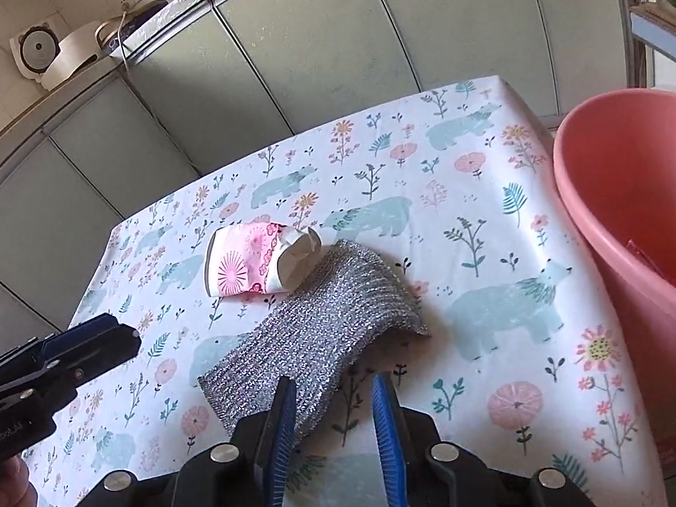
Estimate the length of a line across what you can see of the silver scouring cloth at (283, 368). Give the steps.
Physical size ≈ 12.4 cm
Opposite edges: (220, 420), (397, 276)
Size in pixels = √((397 - 220)² + (420 - 276)²) = 228 px
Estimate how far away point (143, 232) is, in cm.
41.0
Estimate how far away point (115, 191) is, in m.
0.823
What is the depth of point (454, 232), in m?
0.199
